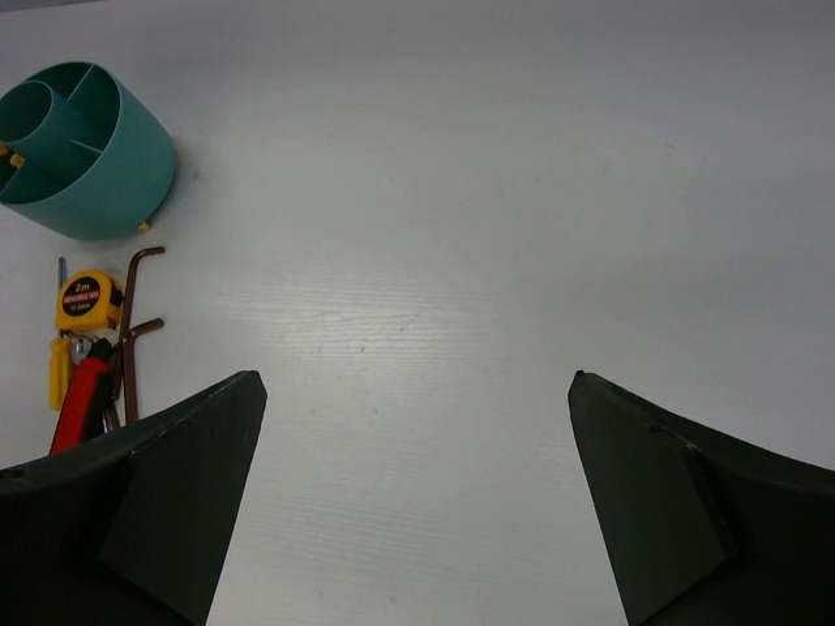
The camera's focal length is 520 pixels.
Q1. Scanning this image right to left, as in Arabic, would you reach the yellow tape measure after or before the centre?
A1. after

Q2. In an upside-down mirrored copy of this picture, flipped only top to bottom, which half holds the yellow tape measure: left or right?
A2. left

